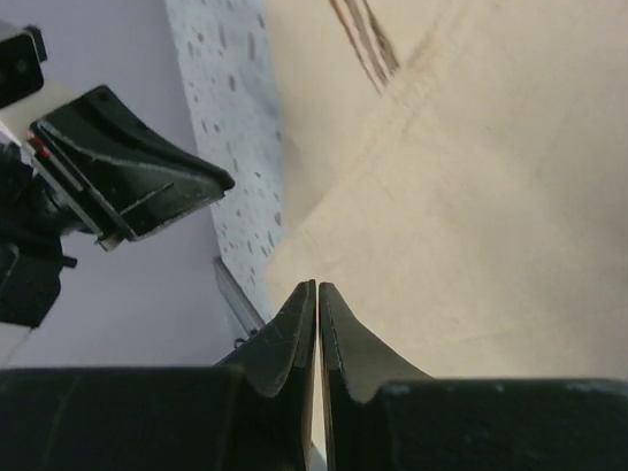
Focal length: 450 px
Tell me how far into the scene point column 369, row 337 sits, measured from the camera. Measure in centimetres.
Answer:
9.5
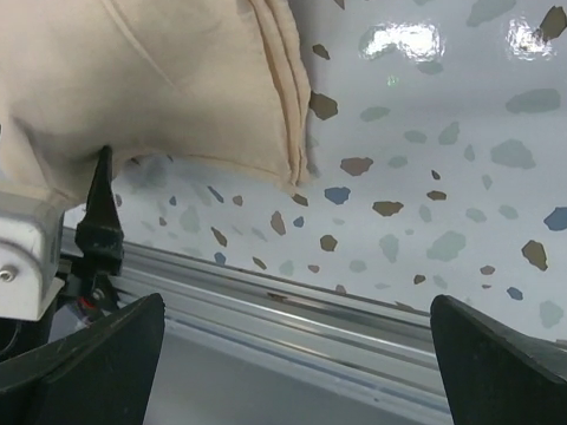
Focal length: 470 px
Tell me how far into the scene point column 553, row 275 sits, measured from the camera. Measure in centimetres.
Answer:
23.6
